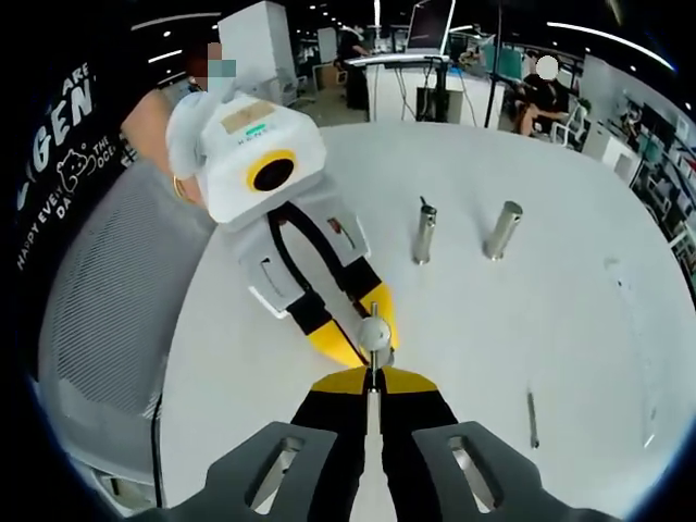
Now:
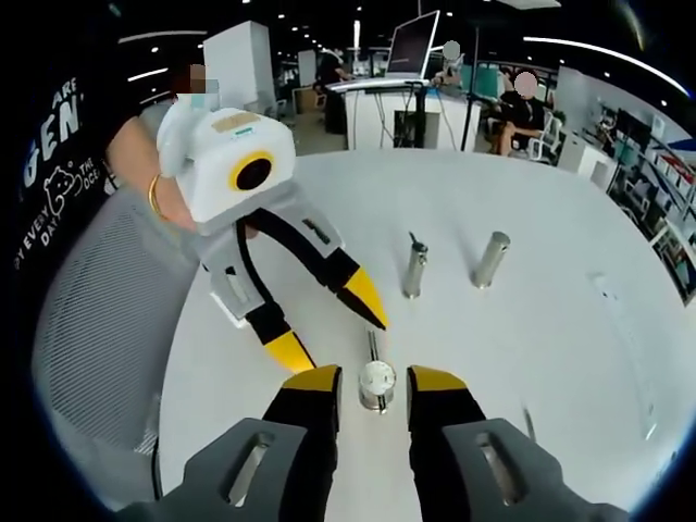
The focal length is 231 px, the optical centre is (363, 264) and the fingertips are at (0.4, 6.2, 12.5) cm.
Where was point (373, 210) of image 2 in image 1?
[388, 177]
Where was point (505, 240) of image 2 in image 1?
[517, 211]
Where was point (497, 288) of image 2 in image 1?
[509, 261]
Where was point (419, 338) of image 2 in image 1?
[425, 306]
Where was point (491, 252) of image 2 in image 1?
[504, 222]
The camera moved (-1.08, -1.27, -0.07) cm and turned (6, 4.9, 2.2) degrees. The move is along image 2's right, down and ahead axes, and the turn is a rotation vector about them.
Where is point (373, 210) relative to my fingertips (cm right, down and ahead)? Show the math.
In image 1: (388, 177)
Lens distortion: small
Without the rotation = (388, 177) rotated by (-6, -4.9, -2.2) degrees = (365, 204)
Shift in x = 365 − 373 = -8 px, too small to triangulate
Estimated depth ≈ 32.5 cm
Right of the camera ≈ 1.5 cm
Down from the camera ≈ -7.8 cm
From the fingertips = (right, down, depth) − fingertips = (1.5, -7.8, 32.5) − (0.4, 6.2, 12.5) = (1.1, -14.0, 20.0) cm
Is that point where the fingertips would close? no
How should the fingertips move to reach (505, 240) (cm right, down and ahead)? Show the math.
In image 1: (517, 211)
Lens distortion: too large to triangulate
Estimated depth ≈ 18.4 cm
Right of the camera ≈ 13.1 cm
Down from the camera ≈ -2.2 cm
From the fingertips = (right, down, depth) − fingertips = (13.1, -2.2, 18.4) − (0.4, 6.2, 12.5) = (12.7, -8.4, 5.9) cm
Is that point where the fingertips would close? no
